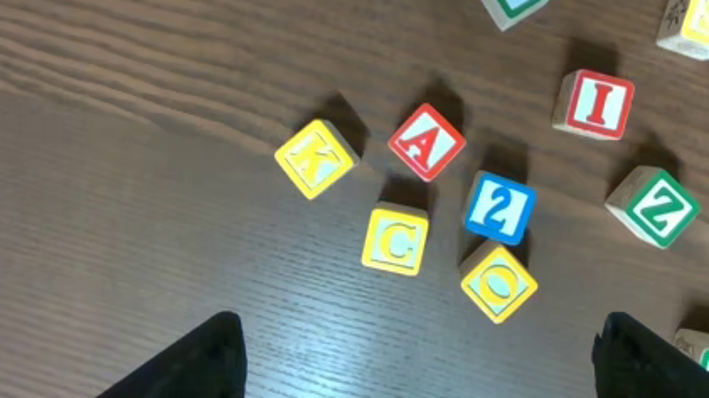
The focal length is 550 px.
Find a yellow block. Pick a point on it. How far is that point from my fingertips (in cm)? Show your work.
Where the fingertips would meet: at (410, 344), depth ~ 9.5 cm
Yellow block: at (317, 157), depth ~ 27.6 cm
Forward = object depth - fingertip depth = 27.6 - 9.5 = 18.1 cm
Right of the fingertips ~ -4.9 cm
Down from the fingertips ~ -3.0 cm
Straight-line distance = sqrt(forward**2 + right**2 + down**2) = sqrt(18.1**2 + (-4.9)**2 + (-3.0)**2) = 19.0 cm
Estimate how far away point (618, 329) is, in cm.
8.7
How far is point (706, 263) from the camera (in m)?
0.307
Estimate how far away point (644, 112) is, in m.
0.305
